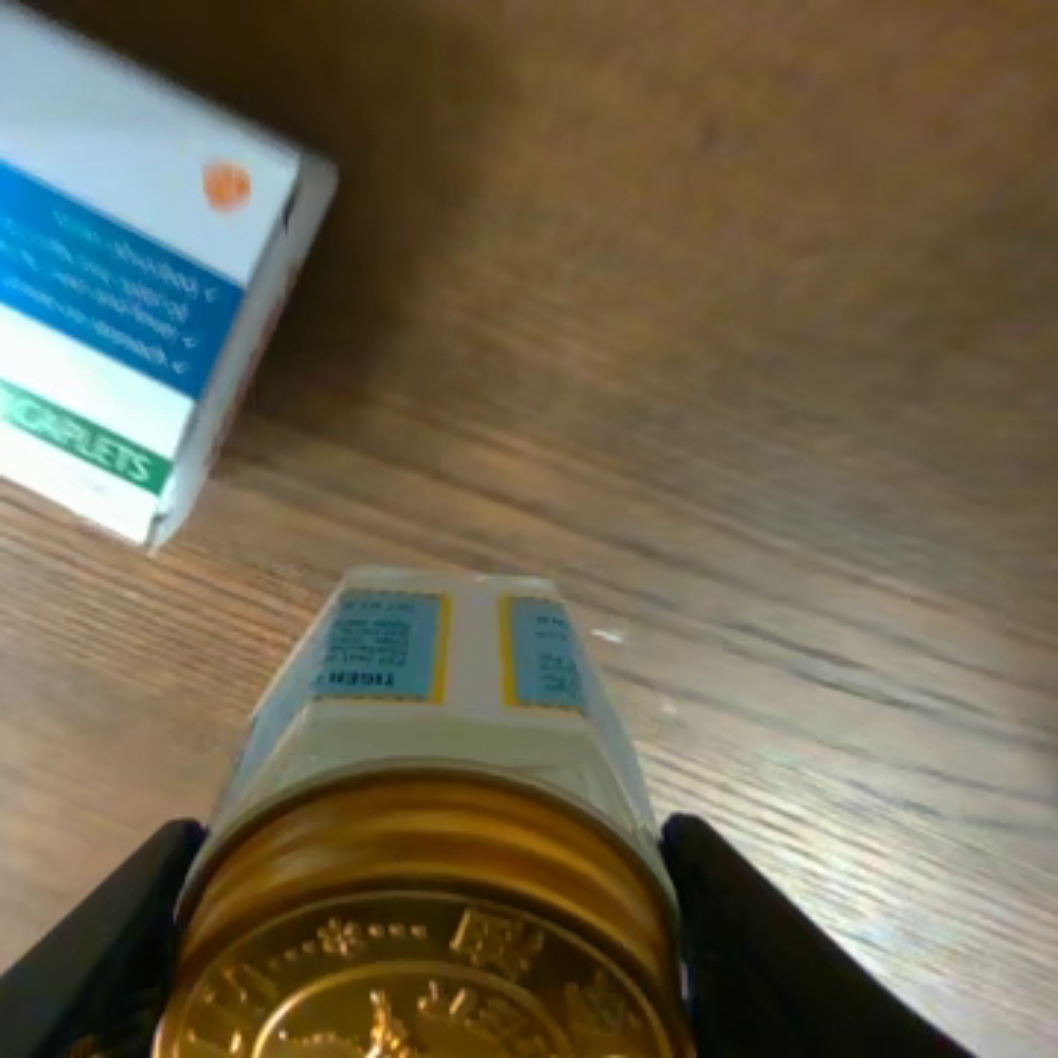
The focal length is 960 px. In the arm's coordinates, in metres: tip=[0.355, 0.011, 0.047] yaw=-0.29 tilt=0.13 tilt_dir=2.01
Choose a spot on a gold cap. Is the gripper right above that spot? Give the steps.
Gold cap: pixel (430, 921)
Going straight down, the gripper lands at: (470, 622)
Gap right in the image ≈ 0.001 m
Gap up in the image ≈ 0.013 m (measured parallel to the ground, though from here the point appears below the landing spot)
Image right, in the arm's axes = (cos(yaw), sin(yaw)) = (cos(-0.29), sin(-0.29)) = (0.958, -0.286)
Image up, in the arm's axes = (-sin(yaw), cos(yaw)) = (0.286, 0.958)
Move = gap right * image right + gap up * image up = 0.001 * (0.958, -0.286) + 0.013 * (0.286, 0.958) = (0.005, 0.012) m
Target = tip + move = (0.355, 0.011) + (0.005, 0.012) = (0.360, 0.023) m
Distance to move = sqrt(0.005^2 + 0.012^2) = 0.013 m
Lined up (within 0.02 m)? 0.013 < 0.02, so yes
